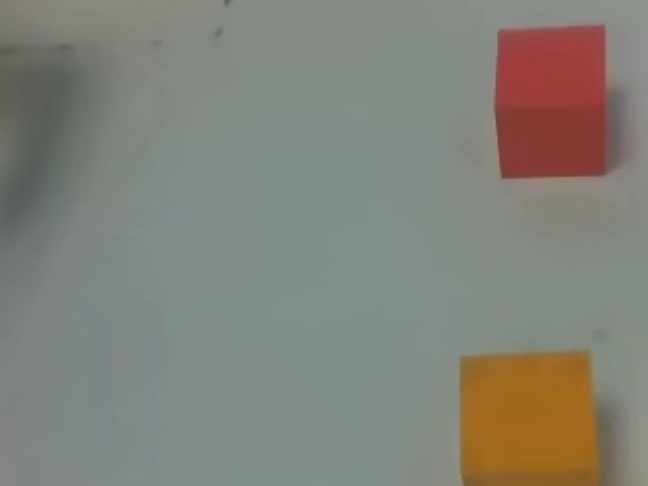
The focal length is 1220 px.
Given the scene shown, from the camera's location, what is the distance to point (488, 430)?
1.182 ft

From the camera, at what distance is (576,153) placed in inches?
18.05

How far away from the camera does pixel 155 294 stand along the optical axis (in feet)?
1.511

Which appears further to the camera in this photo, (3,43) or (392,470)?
(3,43)

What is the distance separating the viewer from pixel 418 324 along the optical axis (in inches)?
17.08

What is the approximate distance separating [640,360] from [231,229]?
0.538ft

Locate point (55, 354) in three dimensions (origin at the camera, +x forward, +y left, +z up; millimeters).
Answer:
(448, 97, -41)

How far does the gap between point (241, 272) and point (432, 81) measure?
12.2 centimetres

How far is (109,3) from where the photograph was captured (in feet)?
1.893

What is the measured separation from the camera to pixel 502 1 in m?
0.541

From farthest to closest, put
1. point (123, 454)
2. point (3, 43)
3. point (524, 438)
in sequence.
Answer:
point (3, 43) → point (123, 454) → point (524, 438)

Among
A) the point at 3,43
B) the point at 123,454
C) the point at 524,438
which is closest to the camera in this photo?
the point at 524,438

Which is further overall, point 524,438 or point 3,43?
point 3,43

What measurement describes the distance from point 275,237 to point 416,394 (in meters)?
0.092

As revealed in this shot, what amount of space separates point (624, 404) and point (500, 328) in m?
0.052

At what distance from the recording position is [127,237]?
0.480 metres

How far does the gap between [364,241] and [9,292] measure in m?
0.136

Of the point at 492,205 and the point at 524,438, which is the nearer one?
the point at 524,438

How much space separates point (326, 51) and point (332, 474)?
0.687ft

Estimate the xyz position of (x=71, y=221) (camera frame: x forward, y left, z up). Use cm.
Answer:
(49.0, 10.0, 0.8)

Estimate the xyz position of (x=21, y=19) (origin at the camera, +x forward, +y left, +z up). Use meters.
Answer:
(0.577, 0.139, 0.102)

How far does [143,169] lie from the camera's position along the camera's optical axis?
0.504 metres

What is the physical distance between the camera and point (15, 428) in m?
0.429
